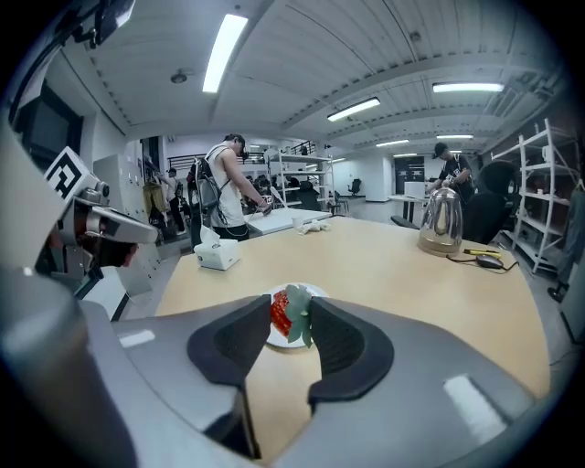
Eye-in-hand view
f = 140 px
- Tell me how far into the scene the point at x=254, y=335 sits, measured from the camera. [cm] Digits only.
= 7.7
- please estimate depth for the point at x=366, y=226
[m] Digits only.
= 0.684
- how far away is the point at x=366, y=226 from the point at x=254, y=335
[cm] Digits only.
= 74.0
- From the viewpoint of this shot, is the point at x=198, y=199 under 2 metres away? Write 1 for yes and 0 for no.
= 1
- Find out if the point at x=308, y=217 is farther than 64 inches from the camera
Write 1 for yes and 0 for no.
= 0
